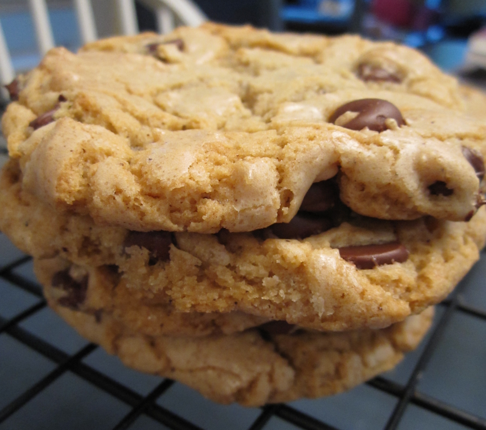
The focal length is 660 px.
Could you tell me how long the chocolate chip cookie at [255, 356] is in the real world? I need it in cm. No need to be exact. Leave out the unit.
7
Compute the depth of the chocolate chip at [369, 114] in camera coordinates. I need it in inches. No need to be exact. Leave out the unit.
5
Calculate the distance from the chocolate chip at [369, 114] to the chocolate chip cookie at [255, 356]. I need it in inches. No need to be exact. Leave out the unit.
2
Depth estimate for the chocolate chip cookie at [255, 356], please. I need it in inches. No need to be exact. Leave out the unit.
5
